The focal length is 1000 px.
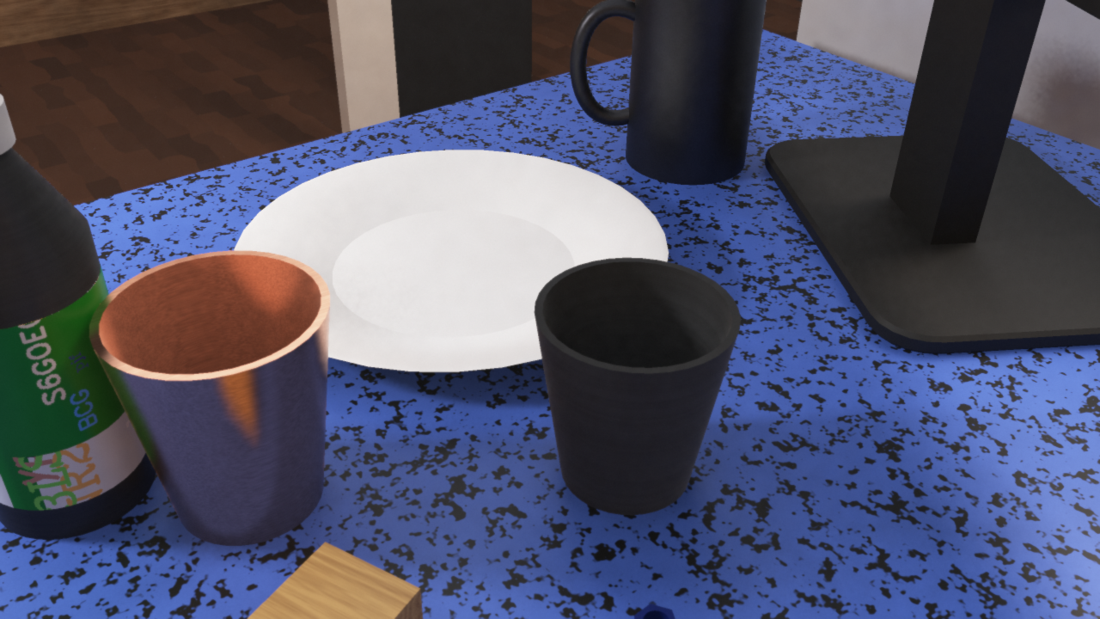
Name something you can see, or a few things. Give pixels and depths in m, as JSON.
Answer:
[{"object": "plate", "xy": [449, 251], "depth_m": 0.526}, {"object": "mug", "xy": [681, 84], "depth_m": 0.569}]

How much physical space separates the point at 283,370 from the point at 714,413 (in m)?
0.190

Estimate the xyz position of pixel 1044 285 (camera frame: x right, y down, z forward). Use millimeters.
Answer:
(244, -12, 494)

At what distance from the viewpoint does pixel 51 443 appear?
13.36 inches

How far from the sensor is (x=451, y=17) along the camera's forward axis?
2315 mm

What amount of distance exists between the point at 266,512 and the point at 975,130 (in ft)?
1.228

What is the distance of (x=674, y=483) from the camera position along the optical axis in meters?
0.371

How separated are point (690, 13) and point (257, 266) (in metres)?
0.295

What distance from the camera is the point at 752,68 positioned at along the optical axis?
0.578 metres

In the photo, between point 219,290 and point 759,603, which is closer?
point 759,603

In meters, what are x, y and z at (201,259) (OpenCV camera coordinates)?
(-0.126, -0.018, 0.363)

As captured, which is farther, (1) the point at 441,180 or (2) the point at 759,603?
(1) the point at 441,180

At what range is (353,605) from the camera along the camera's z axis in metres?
0.293

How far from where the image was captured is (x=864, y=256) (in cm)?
51.6

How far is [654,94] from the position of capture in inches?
22.86

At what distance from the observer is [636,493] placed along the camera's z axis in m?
0.366

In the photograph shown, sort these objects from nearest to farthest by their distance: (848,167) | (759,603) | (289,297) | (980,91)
(759,603), (289,297), (980,91), (848,167)

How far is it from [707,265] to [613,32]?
253.7cm
